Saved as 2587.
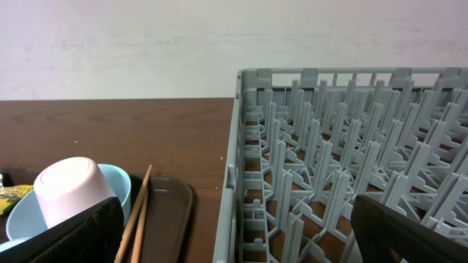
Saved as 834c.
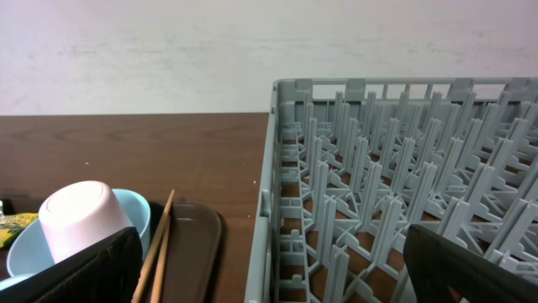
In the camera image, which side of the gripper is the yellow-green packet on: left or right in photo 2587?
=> left
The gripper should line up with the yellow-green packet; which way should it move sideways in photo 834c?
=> left
